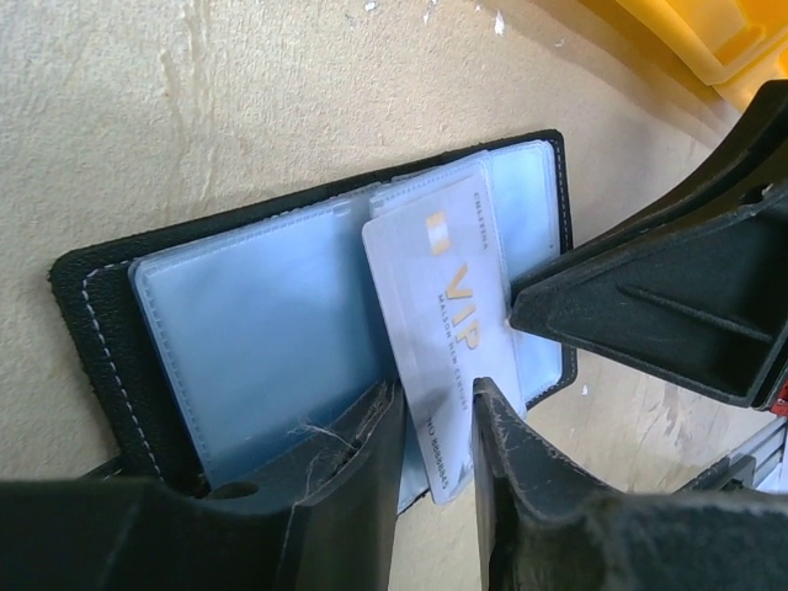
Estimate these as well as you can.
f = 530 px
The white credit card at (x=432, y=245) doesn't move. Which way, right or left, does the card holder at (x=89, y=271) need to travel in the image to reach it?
right
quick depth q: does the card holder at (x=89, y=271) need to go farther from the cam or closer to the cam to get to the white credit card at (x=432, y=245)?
farther
